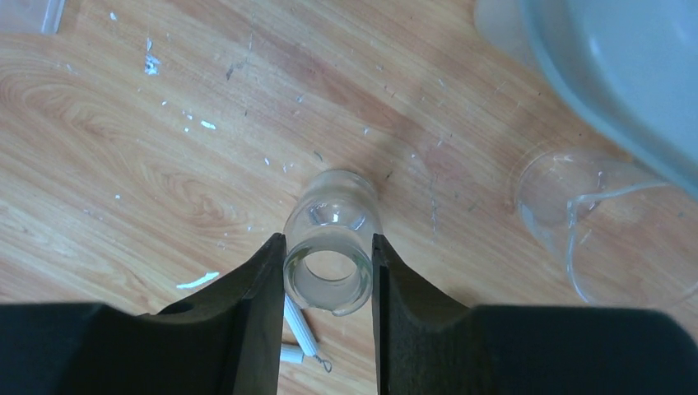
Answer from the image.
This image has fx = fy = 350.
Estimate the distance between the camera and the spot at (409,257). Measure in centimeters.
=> 21.9
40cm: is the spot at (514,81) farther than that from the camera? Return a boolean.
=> False
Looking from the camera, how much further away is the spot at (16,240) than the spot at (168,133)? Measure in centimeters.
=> 3.4
